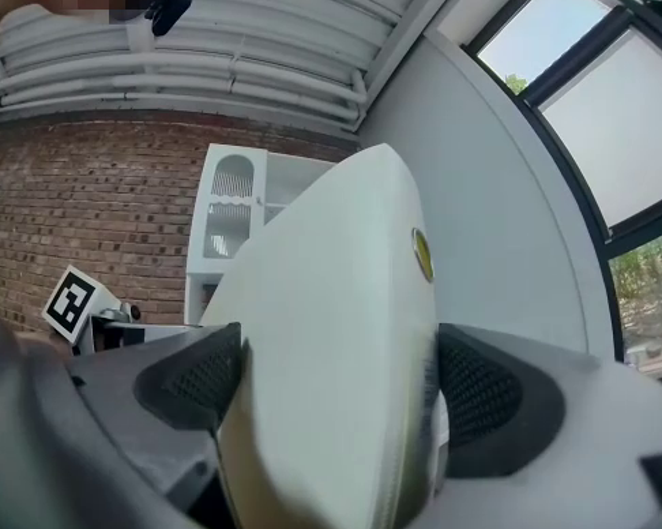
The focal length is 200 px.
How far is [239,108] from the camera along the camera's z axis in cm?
125.7

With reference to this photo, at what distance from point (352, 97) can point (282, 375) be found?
1746 mm

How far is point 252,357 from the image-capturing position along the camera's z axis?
0.095m

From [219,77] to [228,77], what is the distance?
0.060 metres

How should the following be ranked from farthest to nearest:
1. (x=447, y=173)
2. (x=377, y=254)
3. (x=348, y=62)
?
(x=348, y=62)
(x=447, y=173)
(x=377, y=254)

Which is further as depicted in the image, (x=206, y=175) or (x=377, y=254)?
(x=206, y=175)

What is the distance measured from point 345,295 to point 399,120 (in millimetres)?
1667

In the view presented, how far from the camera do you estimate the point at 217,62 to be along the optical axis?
0.857m

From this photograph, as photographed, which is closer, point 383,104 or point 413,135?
point 413,135

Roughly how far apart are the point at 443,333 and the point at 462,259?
1.057m

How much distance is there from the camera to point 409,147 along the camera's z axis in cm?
120.1

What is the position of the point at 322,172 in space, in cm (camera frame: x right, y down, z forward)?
(-5.6, -56.3, 118.2)

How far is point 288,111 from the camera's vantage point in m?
1.334

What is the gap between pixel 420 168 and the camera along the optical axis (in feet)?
3.741

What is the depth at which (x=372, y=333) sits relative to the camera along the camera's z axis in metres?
0.061

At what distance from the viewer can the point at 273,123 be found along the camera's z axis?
1434 millimetres

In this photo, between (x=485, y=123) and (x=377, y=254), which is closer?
(x=377, y=254)

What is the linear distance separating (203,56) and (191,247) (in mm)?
1313

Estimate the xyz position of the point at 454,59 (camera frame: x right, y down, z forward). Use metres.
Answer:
(0.728, -1.158, 0.725)

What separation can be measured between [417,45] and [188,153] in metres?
1.842

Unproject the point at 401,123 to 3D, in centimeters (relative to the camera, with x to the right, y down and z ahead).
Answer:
(52.1, -102.1, 124.7)

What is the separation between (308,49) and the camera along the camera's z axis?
3.654 feet

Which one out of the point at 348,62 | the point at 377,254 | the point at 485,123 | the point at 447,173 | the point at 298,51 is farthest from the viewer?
the point at 348,62
